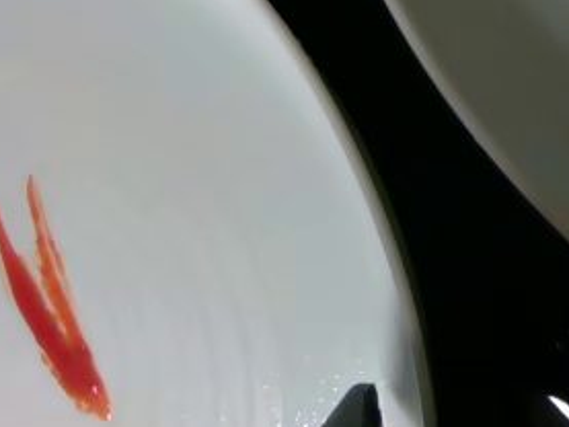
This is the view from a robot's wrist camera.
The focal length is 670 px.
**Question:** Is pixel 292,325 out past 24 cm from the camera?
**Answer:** no

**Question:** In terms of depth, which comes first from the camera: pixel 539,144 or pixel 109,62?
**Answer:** pixel 539,144

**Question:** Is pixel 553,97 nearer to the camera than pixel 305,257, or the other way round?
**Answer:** pixel 553,97

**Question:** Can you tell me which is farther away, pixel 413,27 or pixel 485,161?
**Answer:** pixel 485,161

